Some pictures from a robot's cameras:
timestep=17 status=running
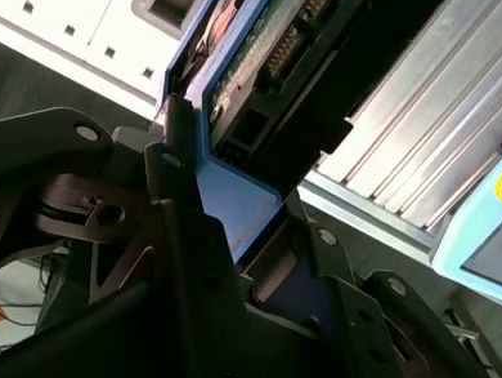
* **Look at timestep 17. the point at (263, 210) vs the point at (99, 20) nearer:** the point at (263, 210)
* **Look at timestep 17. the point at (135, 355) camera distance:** 71 millimeters
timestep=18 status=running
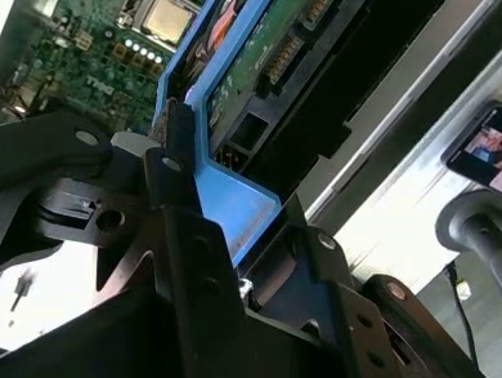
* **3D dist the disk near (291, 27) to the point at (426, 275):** 575 millimeters
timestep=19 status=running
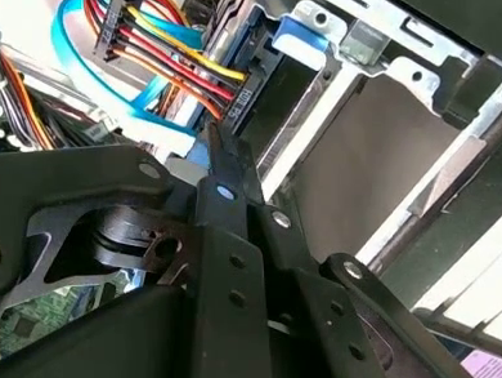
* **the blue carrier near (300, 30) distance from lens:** 158 millimeters
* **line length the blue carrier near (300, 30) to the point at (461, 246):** 89 millimeters
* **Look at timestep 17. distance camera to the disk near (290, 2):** 131 millimeters
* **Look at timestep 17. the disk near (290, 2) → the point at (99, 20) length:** 357 millimeters
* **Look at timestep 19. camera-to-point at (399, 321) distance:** 112 millimeters
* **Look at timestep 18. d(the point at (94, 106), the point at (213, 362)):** 430 millimeters
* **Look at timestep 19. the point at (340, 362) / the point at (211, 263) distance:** 26 millimeters
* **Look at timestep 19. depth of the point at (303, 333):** 92 millimeters
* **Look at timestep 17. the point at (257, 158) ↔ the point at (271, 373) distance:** 66 millimeters
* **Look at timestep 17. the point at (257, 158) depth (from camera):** 136 millimeters
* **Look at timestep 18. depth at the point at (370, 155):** 345 millimeters
